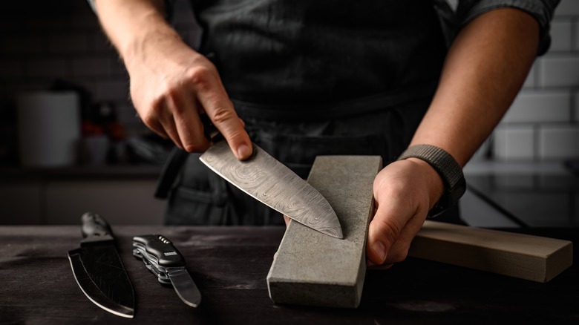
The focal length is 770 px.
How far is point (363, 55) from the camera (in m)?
1.075
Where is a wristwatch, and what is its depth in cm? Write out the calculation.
Position in the image: (444, 172)
Endpoints: (424, 145), (456, 203)
Span in the image = sqrt((456 - 424)**2 + (203 - 145)**2) = 66 px
Real span ~ 7.7 cm
Depth = focal length * real span / span in the image = 770 * 7.7 / 66 = 89.8 cm
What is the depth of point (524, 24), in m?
1.000
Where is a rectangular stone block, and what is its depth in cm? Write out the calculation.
Position in the image: (322, 252)
Endpoints: (304, 304), (361, 156)
Span in the image = sqrt((361 - 304)**2 + (304 - 156)**2) = 159 px
Real span ~ 15.9 cm
Depth = focal length * real span / span in the image = 770 * 15.9 / 159 = 77.0 cm
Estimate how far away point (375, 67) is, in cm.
108.0
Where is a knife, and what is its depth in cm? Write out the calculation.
Position in the image: (272, 184)
Endpoints: (200, 116), (343, 236)
Span in the image = sqrt((343 - 200)**2 + (236 - 116)**2) = 187 px
Real span ~ 20.9 cm
Depth = focal length * real span / span in the image = 770 * 20.9 / 187 = 86.1 cm
